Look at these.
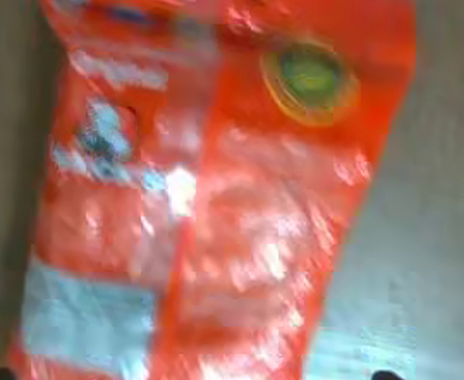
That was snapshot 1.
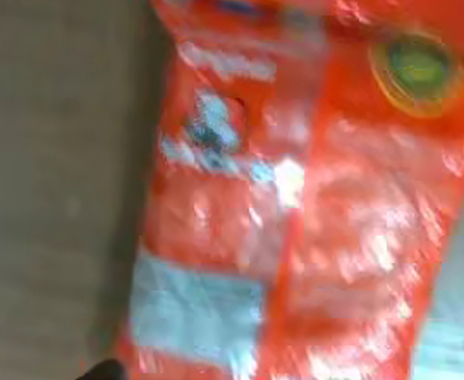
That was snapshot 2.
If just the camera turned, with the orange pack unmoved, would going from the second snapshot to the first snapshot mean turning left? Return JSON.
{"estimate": "no"}
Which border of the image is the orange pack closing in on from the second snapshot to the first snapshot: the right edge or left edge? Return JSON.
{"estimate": "left edge"}
